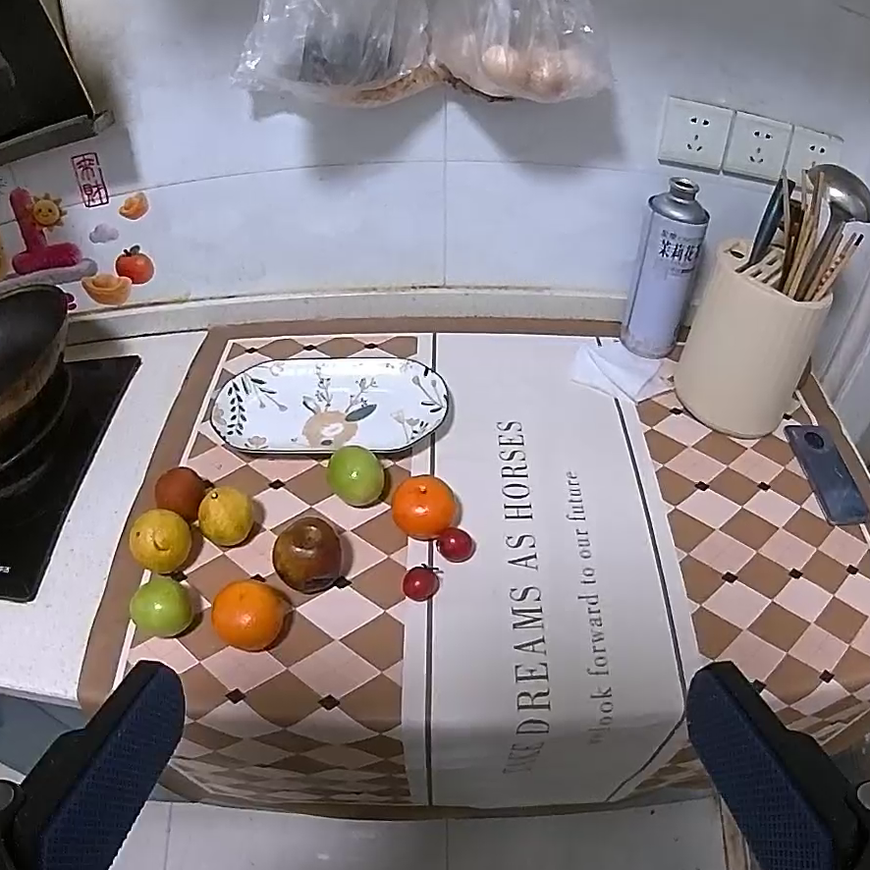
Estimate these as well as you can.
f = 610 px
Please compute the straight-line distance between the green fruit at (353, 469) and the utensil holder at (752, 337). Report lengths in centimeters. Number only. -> 45.6
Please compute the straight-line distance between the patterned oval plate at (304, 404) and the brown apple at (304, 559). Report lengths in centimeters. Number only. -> 25.3
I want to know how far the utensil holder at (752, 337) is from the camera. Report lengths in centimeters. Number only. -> 59.0
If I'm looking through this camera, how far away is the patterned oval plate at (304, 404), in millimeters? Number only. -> 718
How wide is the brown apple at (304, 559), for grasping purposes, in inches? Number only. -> 2.5
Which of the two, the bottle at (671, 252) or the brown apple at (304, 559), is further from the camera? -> bottle
